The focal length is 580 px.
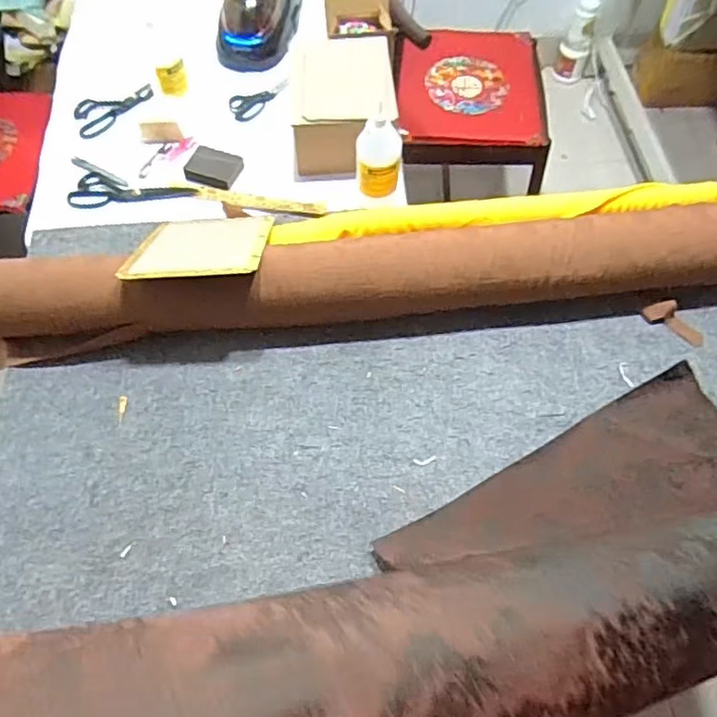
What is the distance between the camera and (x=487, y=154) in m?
1.599

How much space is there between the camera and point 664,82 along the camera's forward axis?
6.682ft

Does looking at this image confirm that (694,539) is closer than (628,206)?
Yes

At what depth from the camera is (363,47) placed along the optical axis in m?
1.088

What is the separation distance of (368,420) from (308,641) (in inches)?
26.47

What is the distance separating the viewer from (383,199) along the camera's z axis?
1.083 metres

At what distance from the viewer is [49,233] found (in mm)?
1041

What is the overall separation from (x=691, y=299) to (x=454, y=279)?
387mm

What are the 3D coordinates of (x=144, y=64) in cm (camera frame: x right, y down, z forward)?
(-43.0, -58.5, 120.5)

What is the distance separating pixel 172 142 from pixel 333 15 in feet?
1.261

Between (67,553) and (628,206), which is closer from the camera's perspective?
(67,553)

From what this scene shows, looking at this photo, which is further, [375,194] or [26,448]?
[375,194]

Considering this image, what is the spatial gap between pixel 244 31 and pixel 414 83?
1.810 feet

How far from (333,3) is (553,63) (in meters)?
1.303

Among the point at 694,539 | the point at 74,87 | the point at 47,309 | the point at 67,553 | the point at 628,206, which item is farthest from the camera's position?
the point at 74,87

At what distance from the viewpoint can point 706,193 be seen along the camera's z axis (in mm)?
1009

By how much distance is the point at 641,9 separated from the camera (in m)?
2.009

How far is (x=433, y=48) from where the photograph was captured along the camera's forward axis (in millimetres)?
1657

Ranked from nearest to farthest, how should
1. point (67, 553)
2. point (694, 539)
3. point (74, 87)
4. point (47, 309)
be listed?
point (694, 539) < point (67, 553) < point (47, 309) < point (74, 87)

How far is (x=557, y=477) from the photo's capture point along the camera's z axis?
2.750 feet

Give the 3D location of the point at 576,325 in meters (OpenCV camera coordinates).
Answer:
(0.357, -0.051, 0.974)

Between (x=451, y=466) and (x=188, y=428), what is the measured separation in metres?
0.405

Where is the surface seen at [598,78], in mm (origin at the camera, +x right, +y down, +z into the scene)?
(819, -953, 2117)
